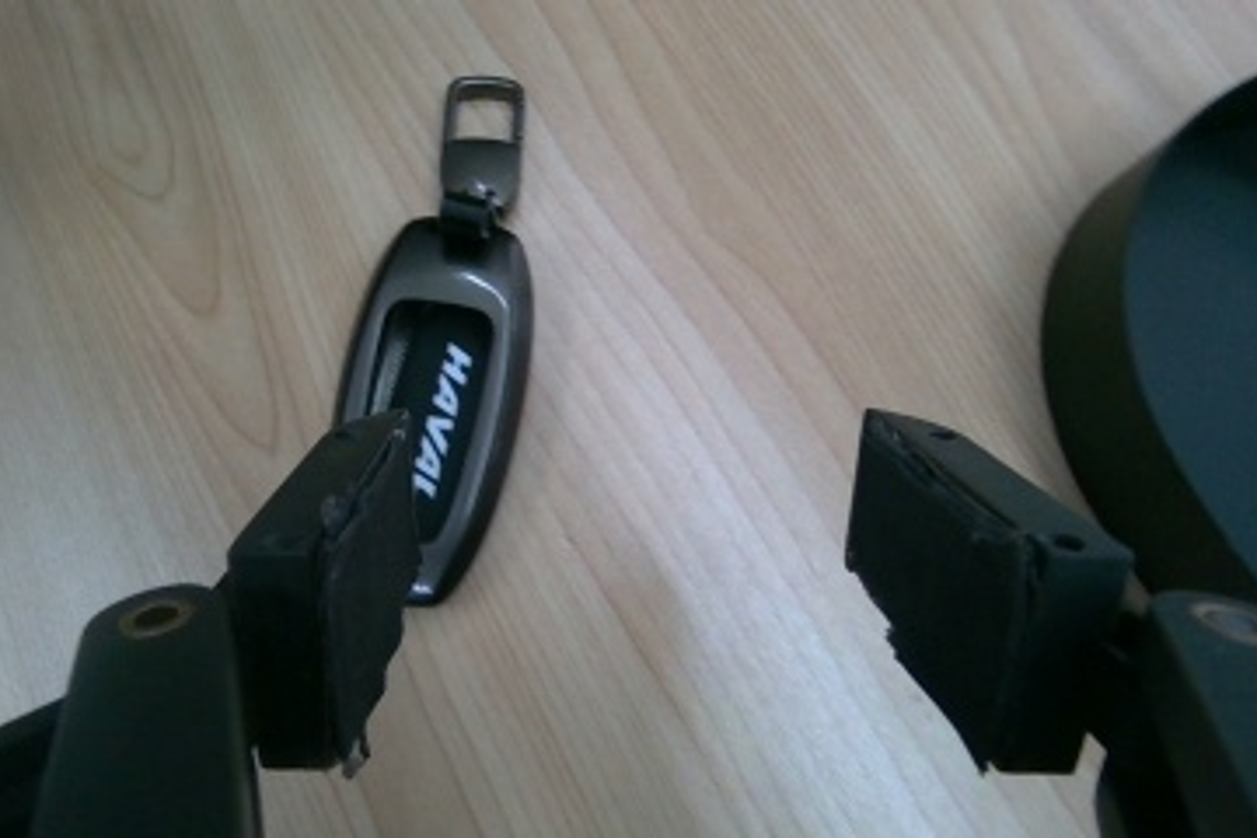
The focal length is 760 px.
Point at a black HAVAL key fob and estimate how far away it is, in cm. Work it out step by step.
Pixel: (441, 333)
Edges: (361, 318), (528, 357)
Size in the image = sqrt((528 - 361)**2 + (357 - 318)**2) = 171 px
Physical size ~ 3.8 cm
Depth = focal length * physical size / size in the image = 760 * 3.8 / 171 = 16.9 cm
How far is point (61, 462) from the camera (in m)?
0.178
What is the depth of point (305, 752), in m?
0.067
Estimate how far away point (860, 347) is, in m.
0.189
